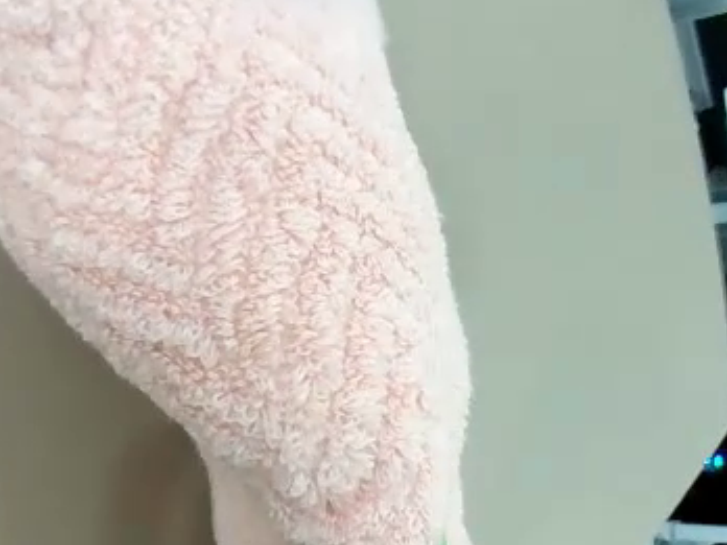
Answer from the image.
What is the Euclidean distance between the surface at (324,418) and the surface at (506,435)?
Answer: 36.0 cm
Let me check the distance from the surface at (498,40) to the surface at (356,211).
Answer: 43.5 cm
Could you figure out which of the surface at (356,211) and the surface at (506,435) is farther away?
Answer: the surface at (506,435)
